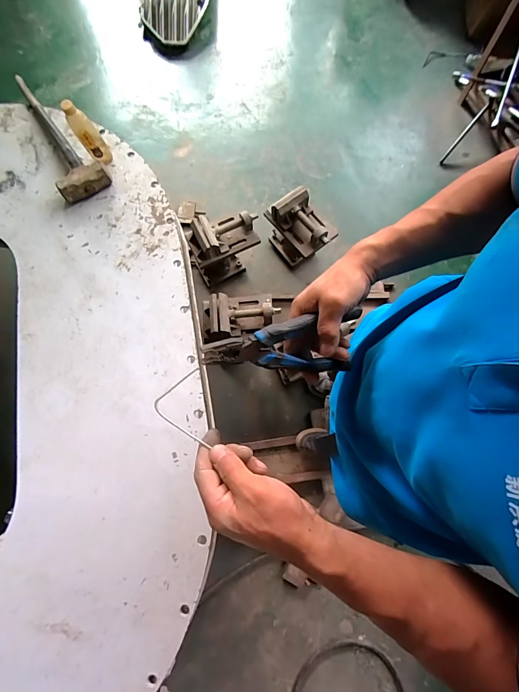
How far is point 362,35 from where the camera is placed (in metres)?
1.898

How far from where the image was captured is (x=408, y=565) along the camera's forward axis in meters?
0.318

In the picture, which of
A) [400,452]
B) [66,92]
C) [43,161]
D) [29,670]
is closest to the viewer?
[400,452]

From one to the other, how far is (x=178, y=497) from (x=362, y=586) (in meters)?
0.641

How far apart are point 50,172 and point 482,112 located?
1831 mm

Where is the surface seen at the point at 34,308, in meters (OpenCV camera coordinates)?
(-0.648, -0.109, 0.981)

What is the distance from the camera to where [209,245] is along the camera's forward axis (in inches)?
50.21

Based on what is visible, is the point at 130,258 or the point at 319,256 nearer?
the point at 130,258

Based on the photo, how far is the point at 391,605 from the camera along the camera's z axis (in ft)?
0.937

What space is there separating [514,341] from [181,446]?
797mm

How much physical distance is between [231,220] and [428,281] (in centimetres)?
102.9

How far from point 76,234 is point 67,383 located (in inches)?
17.99

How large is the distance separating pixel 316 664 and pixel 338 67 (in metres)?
2.744

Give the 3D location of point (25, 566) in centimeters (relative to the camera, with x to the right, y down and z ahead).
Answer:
(-55.7, 52.4, 81.1)

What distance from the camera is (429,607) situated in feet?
0.953

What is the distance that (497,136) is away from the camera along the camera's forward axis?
1.541 m

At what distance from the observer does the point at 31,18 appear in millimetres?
1878

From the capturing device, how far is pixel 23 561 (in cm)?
81.5

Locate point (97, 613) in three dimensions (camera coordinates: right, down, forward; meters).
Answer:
(-0.371, 0.613, 0.780)

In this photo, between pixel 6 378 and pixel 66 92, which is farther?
pixel 66 92

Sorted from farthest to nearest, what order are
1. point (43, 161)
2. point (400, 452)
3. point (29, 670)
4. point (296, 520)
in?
1. point (43, 161)
2. point (29, 670)
3. point (400, 452)
4. point (296, 520)

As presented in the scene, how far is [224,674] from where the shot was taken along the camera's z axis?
3.856ft

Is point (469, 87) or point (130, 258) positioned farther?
point (469, 87)
